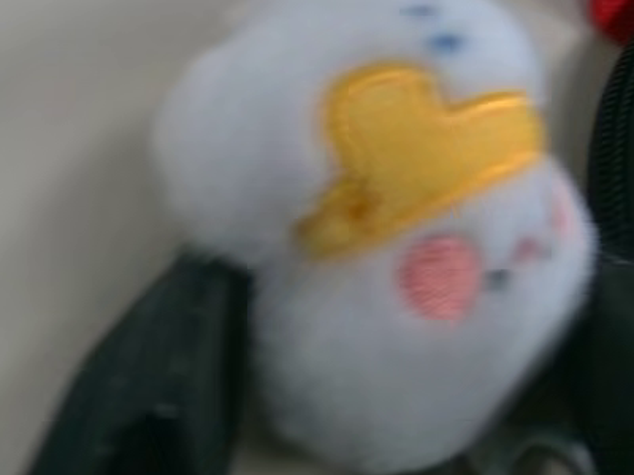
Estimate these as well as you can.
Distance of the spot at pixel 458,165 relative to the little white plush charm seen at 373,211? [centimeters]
1.2 centimeters.
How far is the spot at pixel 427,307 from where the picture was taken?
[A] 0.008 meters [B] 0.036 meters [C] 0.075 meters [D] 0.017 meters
C
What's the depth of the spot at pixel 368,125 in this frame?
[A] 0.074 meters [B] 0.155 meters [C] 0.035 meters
A
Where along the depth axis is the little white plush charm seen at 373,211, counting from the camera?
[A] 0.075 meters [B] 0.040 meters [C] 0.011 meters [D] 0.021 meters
A
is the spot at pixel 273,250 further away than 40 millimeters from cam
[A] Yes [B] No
A
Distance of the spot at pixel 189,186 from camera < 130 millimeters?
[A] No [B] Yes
B
